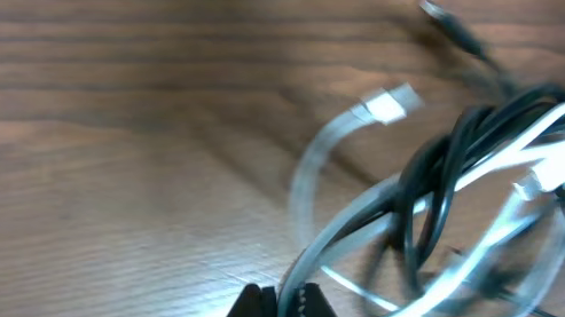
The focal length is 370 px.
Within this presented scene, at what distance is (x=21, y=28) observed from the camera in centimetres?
18.0

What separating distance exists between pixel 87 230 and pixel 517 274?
0.247 m

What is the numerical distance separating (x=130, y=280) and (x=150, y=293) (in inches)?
0.47

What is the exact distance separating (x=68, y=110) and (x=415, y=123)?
0.609ft

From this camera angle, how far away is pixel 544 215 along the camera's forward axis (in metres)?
0.231

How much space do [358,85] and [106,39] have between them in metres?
0.134

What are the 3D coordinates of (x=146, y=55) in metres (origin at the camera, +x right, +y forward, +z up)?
(-0.069, 0.191, 0.052)

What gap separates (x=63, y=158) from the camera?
0.592 feet

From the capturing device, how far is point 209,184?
0.193 m

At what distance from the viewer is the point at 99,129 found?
184mm

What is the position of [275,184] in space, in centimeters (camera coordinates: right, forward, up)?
(-0.4, 20.0, -1.4)

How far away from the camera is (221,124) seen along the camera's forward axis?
19.6 cm

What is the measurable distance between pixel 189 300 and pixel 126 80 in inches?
4.58

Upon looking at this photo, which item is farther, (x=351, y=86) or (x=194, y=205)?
(x=351, y=86)

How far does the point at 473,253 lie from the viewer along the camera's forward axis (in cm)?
22.0

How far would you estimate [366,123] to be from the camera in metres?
0.212

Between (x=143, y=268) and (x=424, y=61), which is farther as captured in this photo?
(x=424, y=61)

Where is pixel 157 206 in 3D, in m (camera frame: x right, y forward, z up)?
(-0.063, 0.188, -0.025)

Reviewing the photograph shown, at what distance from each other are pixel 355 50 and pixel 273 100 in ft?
0.183

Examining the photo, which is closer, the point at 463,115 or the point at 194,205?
the point at 194,205

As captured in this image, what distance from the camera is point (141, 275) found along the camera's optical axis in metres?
0.184
